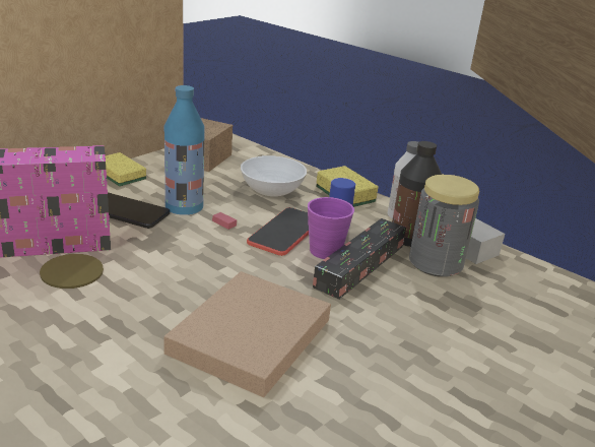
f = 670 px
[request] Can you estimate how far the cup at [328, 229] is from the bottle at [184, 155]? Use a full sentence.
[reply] In the real scene, the bottle at [184, 155] and the cup at [328, 229] are separated by 27.8 centimetres, point to point.
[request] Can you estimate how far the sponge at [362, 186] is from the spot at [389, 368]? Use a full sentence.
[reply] In the real scene, the spot at [389, 368] and the sponge at [362, 186] are separated by 48.0 centimetres, point to point.
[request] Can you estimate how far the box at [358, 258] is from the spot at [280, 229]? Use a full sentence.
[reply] In the real scene, the spot at [280, 229] and the box at [358, 258] are separated by 18.0 centimetres, point to point.
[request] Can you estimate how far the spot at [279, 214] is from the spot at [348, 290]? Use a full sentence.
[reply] In the real scene, the spot at [348, 290] and the spot at [279, 214] are separated by 24.4 centimetres, point to point.
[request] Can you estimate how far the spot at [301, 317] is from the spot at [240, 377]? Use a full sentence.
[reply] In the real scene, the spot at [240, 377] and the spot at [301, 317] are separated by 13.3 centimetres, point to point.
